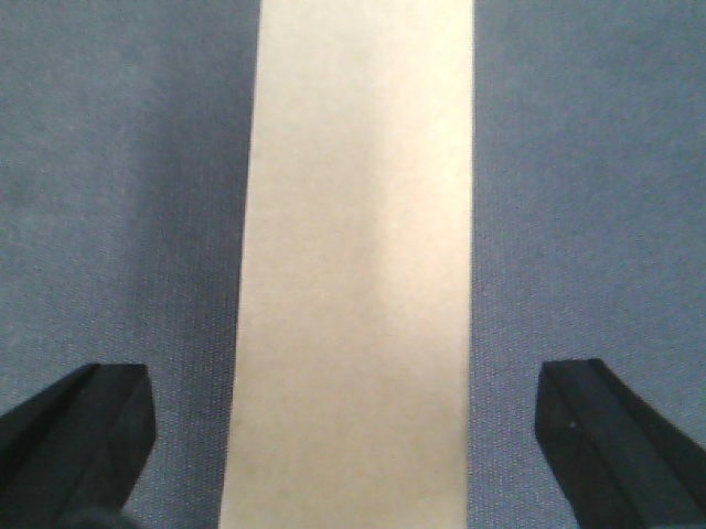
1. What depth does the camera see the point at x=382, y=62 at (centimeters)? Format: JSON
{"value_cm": 14.3}
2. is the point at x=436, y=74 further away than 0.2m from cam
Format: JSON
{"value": false}
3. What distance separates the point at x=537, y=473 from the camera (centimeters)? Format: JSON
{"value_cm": 26.9}
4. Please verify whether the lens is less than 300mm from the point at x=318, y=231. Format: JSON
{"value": true}
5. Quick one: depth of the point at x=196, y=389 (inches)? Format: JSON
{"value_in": 10.8}
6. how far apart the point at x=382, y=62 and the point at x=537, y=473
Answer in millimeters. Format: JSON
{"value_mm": 220}
